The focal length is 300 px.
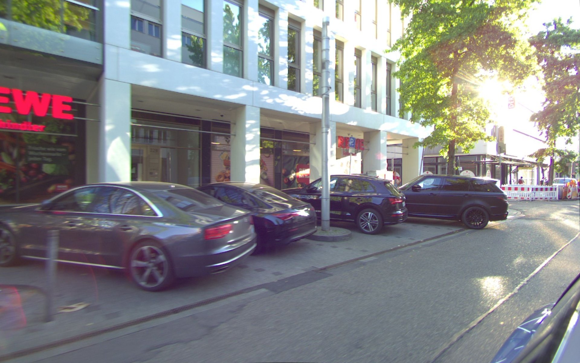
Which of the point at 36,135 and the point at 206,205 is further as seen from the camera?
the point at 36,135

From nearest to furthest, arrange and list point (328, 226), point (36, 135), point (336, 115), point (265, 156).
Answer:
point (328, 226) → point (36, 135) → point (336, 115) → point (265, 156)

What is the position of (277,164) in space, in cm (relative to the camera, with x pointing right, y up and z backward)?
(-43, 70, -1554)

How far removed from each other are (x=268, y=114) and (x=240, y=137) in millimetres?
2013

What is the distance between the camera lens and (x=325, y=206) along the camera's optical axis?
325 inches

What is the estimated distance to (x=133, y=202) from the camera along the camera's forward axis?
4.61 meters

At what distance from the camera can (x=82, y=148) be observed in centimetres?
1018

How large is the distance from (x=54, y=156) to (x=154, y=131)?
5.50m

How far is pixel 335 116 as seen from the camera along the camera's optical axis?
12.9m

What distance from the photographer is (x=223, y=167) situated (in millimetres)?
13590

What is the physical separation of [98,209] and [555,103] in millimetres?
30852

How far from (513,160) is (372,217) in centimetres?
2655

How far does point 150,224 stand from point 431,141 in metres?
12.3

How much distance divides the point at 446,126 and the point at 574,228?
5068 mm

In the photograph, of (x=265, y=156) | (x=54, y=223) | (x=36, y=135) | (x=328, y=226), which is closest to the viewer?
(x=54, y=223)

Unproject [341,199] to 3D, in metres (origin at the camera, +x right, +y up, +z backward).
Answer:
(1.69, -0.63, -9.15)

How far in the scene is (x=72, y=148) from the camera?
998cm

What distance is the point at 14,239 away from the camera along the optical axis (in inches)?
198

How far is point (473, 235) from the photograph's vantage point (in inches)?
331

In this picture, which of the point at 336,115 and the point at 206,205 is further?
the point at 336,115

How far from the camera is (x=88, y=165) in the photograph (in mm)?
10110

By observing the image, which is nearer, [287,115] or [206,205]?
[206,205]

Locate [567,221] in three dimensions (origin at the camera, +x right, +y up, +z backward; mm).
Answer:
(10124, -1513, -10802)
